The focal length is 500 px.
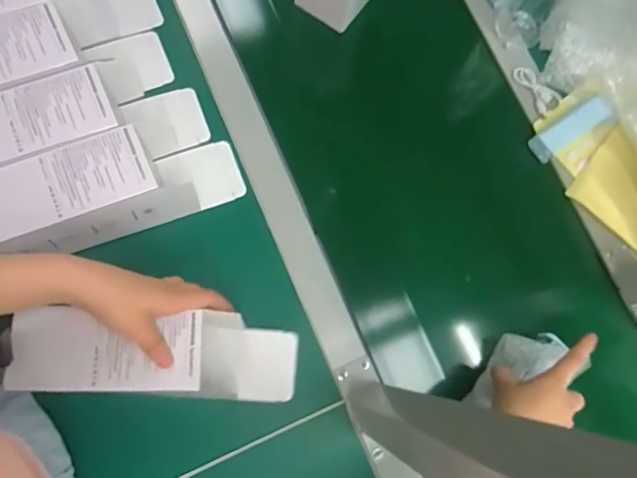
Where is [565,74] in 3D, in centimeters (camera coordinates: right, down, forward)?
(30.0, -20.0, 60.6)

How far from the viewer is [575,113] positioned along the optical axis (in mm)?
610

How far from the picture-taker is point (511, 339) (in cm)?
51.9

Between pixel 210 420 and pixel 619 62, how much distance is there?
624 mm

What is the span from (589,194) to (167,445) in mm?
550

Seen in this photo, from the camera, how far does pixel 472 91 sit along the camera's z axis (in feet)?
2.591

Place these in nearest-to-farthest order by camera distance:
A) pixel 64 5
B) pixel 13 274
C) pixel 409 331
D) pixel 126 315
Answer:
pixel 13 274 → pixel 126 315 → pixel 64 5 → pixel 409 331

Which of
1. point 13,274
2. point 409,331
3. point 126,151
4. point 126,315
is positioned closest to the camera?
point 13,274

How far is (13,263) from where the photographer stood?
36.6cm

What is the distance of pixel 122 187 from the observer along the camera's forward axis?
0.470 meters

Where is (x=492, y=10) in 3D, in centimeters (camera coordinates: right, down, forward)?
(22.7, -29.8, 65.0)

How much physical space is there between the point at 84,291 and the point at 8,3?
31.9 cm

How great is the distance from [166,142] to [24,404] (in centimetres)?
29.0

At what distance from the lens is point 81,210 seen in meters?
0.460

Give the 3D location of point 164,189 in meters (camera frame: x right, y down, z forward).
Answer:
(-0.148, -0.048, 0.481)

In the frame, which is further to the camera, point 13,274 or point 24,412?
point 24,412

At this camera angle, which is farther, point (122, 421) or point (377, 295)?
point (377, 295)

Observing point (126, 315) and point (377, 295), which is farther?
point (377, 295)

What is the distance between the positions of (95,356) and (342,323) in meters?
0.251

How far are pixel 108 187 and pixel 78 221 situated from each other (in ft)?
0.137

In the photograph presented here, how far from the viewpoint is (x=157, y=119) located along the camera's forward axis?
556 mm

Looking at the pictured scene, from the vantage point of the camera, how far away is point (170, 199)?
50.0 cm

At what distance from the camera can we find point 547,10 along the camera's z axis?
0.592 meters
